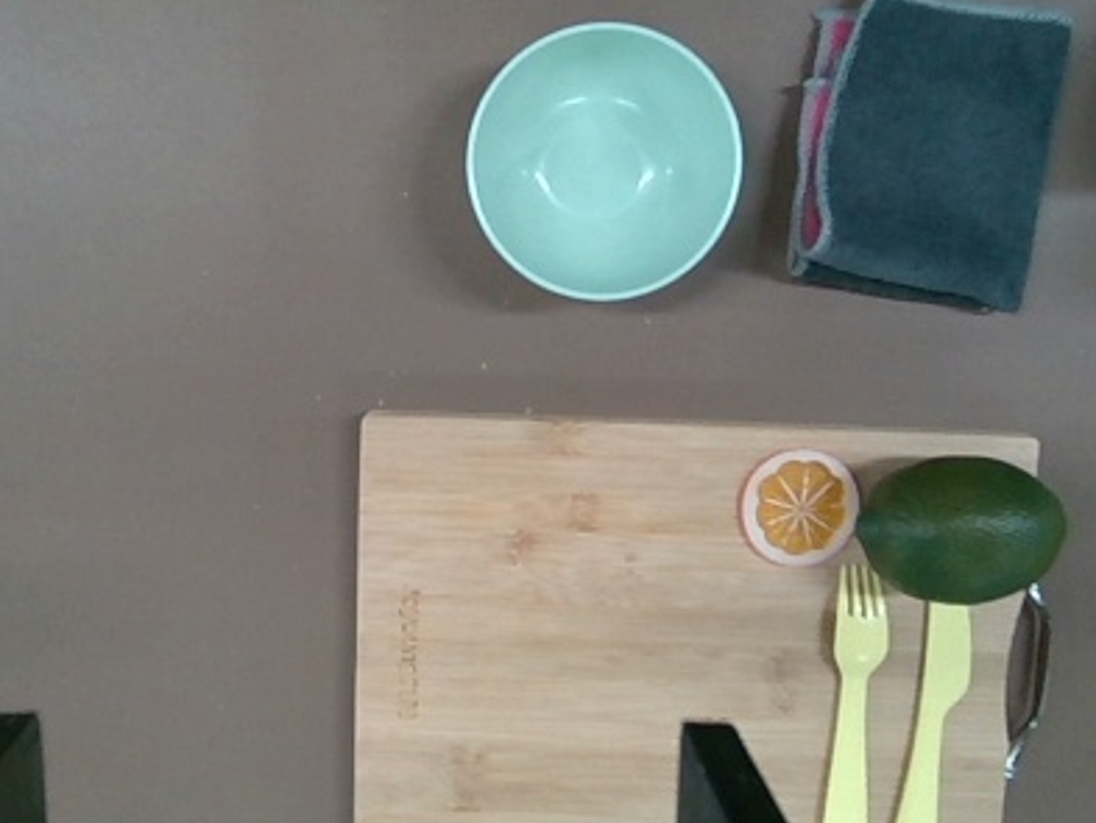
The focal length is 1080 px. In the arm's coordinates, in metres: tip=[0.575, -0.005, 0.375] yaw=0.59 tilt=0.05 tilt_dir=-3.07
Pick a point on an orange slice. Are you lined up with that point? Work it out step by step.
Orange slice: pixel (798, 503)
Spot straight below the gripper: (447, 404)
Offset right in the picture ~ 0.169 m
Offset up in the picture ~ -0.047 m
Picture right, in the arm's axes = (cos(yaw), sin(yaw)) = (cos(0.59), sin(0.59)) = (0.831, 0.556)
Picture up, in the arm's axes = (-sin(yaw), cos(yaw)) = (-0.556, 0.831)
Move = offset right * picture right + offset up * picture up = 0.169 * (0.831, 0.556) + (-0.047) * (-0.556, 0.831) = (0.167, 0.055) m
Goal = tip + move = (0.575, -0.005) + (0.167, 0.055) = (0.742, 0.050) m
Distance to move = sqrt(0.167**2 + 0.055**2) = 0.176 m
Lined up (within 0.02 m)? 0.176 >= 0.02, so no
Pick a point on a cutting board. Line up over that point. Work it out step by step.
Cutting board: pixel (567, 598)
Spot straight below the gripper: (447, 404)
Offset right in the picture ~ 0.059 m
Offset up in the picture ~ -0.096 m
Picture right, in the arm's axes = (cos(yaw), sin(yaw)) = (cos(0.59), sin(0.59)) = (0.831, 0.556)
Picture up, in the arm's axes = (-sin(yaw), cos(yaw)) = (-0.556, 0.831)
Move = offset right * picture right + offset up * picture up = 0.059 * (0.831, 0.556) + (-0.096) * (-0.556, 0.831) = (0.102, -0.047) m
Goal = tip + move = (0.575, -0.005) + (0.102, -0.047) = (0.677, -0.052) m
Distance to move = sqrt(0.102**2 + (-0.047)**2) = 0.112 m
Lined up to begin with (within 0.02 m)? 0.112 >= 0.02, so no
